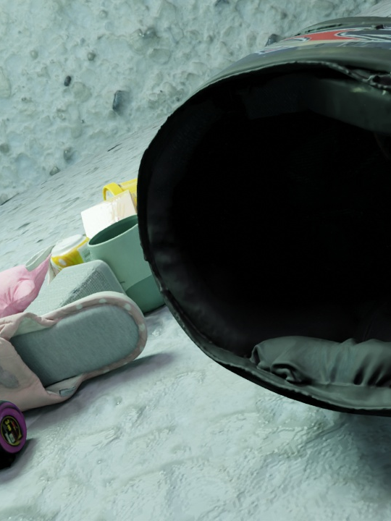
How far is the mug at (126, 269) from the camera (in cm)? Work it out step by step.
Opposite edges: (117, 221), (147, 313)
Actual span ~ 12.2 cm
Span in pixels = sqrt((147 - 117)**2 + (313 - 221)**2) = 97 px
Focal length ~ 660 px
Distance from the camera = focal length * actual span / span in pixels = 660 * 12.2 / 97 = 83.0 cm
